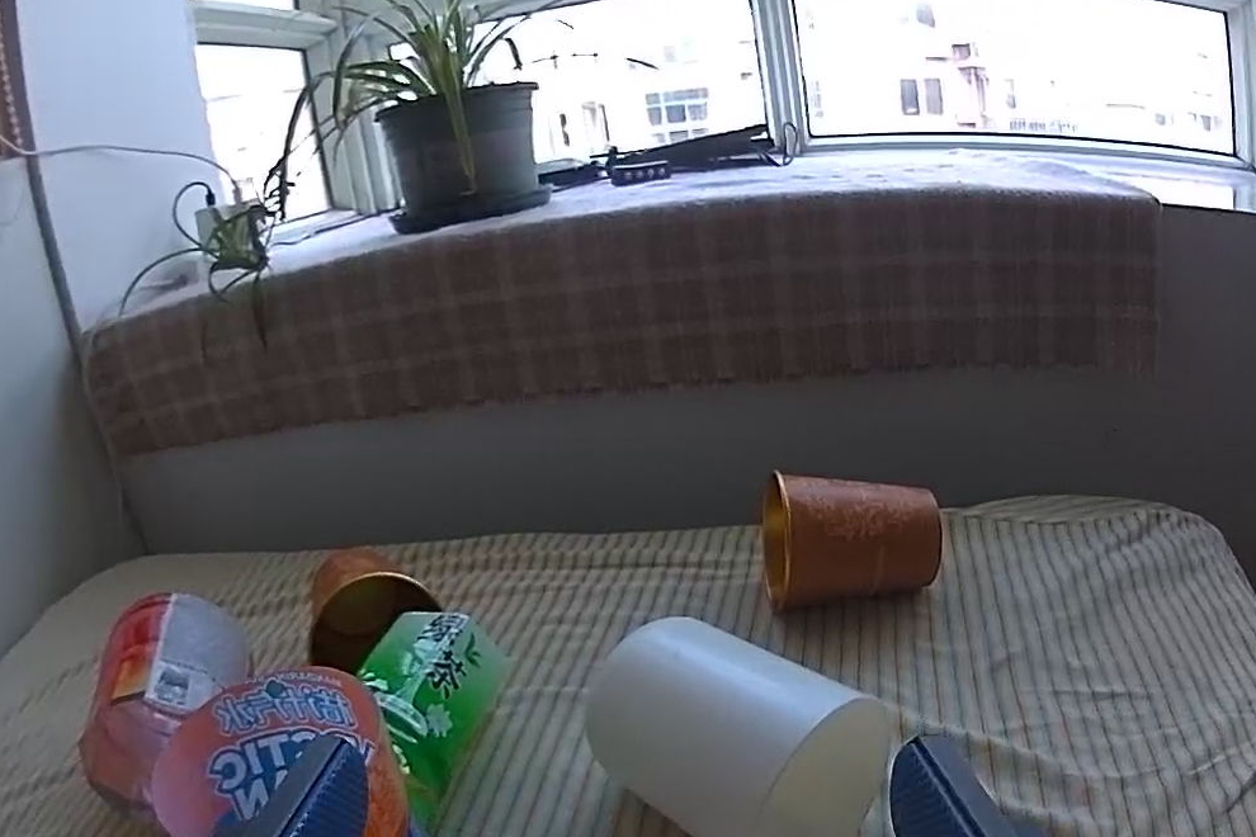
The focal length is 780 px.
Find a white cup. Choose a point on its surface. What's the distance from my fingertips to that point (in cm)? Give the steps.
Where the fingertips would meet: at (635, 750), depth ≈ 12.9 cm
White cup: at (740, 769), depth ≈ 22.8 cm
Ahead = object depth - fingertip depth = 22.8 - 12.9 = 9.9 cm
Right of the fingertips ≈ 3.3 cm
Down from the fingertips ≈ 3.4 cm
Distance = √(ahead² + right² + down²) = √(9.9² + 3.3² + 3.4²) = 11.0 cm
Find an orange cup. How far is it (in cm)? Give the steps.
Position in the image: (854, 539)
Edge pixels: (851, 481), (851, 600)
Size in the image = 600 - 481 = 119 px
Actual size ≈ 5.9 cm
Depth = focal length × actual size / size in the image = 780 × 5.9 / 119 = 38.7 cm
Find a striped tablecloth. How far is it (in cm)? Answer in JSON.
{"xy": [1025, 705], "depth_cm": 30.6}
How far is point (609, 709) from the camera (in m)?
0.276
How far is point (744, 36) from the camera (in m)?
1.069
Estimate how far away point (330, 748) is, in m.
0.105
